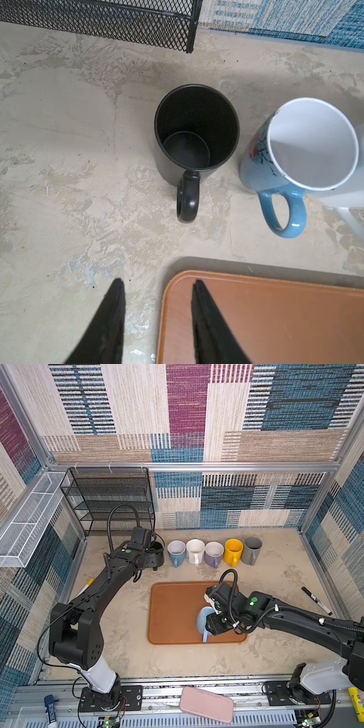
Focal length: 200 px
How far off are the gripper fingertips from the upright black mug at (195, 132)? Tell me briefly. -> The distance from the fingertips to the upright black mug at (195, 132) is 218 mm.
